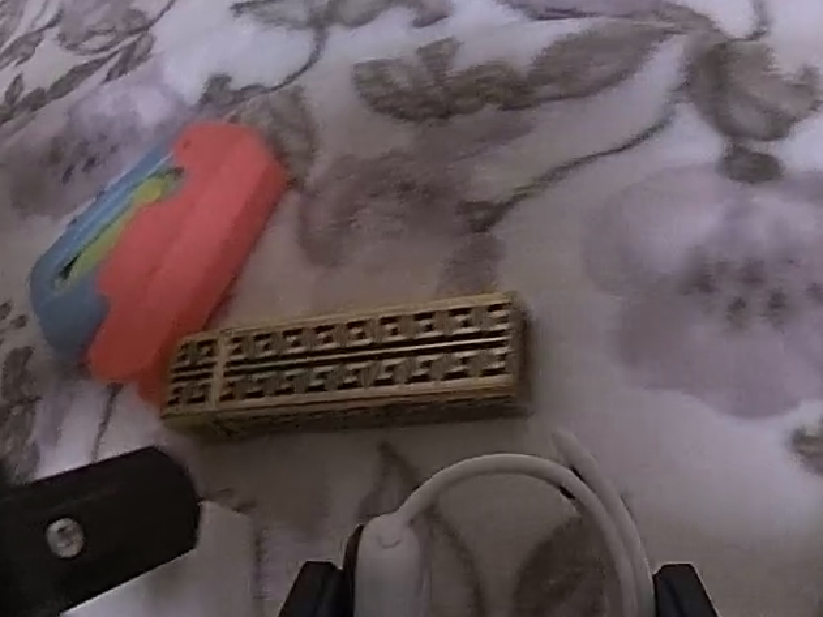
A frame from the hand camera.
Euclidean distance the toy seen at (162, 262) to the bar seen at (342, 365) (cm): 5.7
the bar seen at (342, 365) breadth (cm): 2.3
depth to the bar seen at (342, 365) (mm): 154
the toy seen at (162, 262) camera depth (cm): 17.4
